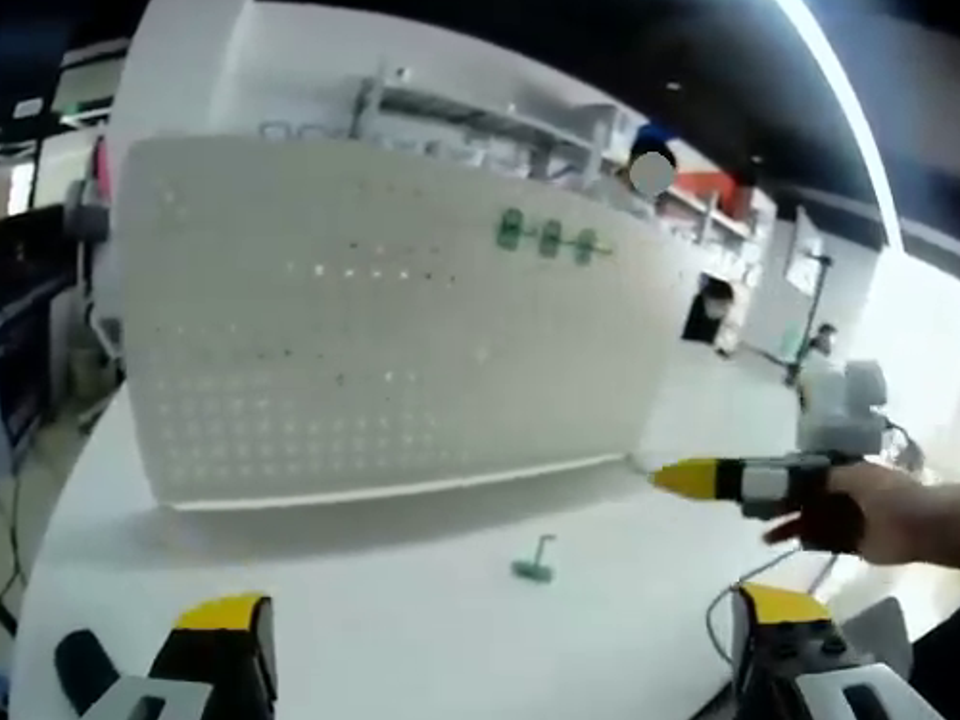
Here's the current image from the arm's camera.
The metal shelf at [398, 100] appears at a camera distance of 184.4cm.
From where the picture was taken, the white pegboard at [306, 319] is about 32.7cm away.
